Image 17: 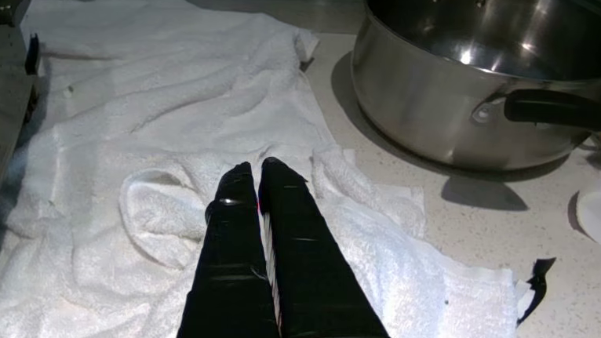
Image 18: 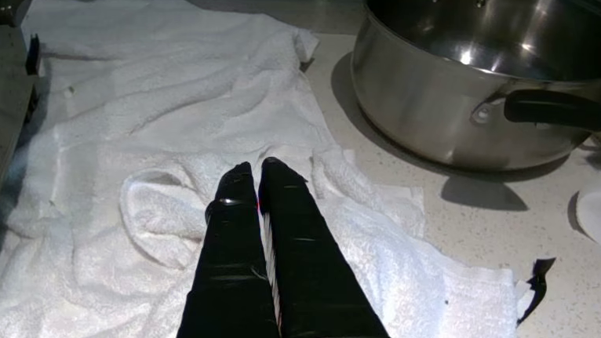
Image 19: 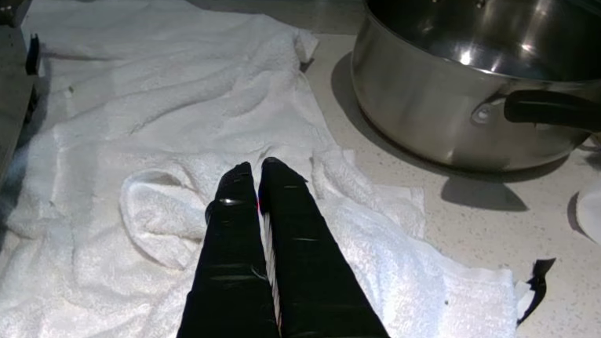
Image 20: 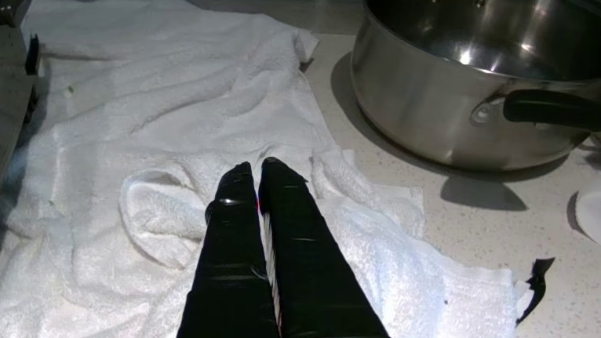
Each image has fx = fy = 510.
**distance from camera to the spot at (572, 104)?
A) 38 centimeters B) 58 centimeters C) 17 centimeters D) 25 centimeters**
A) 38 centimeters

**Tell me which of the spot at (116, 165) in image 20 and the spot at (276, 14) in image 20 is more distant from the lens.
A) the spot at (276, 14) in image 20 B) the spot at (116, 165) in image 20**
A) the spot at (276, 14) in image 20

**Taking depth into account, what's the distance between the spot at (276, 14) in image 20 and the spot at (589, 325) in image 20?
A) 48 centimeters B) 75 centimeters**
A) 48 centimeters

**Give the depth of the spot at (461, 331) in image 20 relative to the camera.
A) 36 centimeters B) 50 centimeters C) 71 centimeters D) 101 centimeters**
A) 36 centimeters

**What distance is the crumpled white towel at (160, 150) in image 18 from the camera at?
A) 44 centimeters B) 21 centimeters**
A) 44 centimeters

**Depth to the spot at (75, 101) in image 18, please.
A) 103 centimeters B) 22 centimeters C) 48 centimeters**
C) 48 centimeters

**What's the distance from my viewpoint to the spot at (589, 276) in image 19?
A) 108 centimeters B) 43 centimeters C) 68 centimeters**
B) 43 centimeters

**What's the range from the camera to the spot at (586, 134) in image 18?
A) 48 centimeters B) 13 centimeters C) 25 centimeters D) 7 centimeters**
A) 48 centimeters

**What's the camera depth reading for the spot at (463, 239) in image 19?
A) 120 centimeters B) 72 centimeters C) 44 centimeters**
C) 44 centimeters

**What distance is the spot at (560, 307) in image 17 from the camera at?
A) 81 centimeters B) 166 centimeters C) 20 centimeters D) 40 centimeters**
D) 40 centimeters

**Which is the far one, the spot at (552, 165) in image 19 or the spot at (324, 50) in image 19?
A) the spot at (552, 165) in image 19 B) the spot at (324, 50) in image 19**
B) the spot at (324, 50) in image 19

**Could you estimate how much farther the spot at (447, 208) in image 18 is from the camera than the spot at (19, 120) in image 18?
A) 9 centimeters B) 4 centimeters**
A) 9 centimeters

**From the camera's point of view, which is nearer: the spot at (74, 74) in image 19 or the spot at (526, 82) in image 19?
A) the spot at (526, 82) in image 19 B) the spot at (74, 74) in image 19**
A) the spot at (526, 82) in image 19

